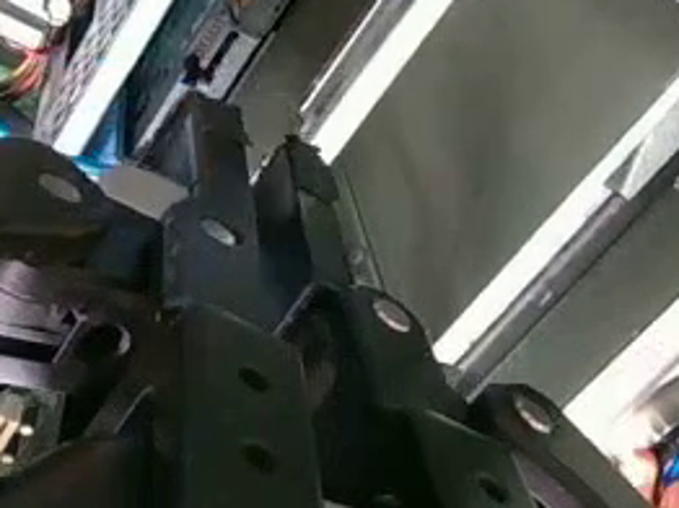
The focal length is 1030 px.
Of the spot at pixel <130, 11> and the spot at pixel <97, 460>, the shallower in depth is the spot at pixel <97, 460>.
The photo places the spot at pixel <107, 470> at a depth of 8 centimetres.
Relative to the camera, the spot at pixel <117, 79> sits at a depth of 18 centimetres.
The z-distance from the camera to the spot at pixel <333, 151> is 19 centimetres.
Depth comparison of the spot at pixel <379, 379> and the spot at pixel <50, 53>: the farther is the spot at pixel <50, 53>.
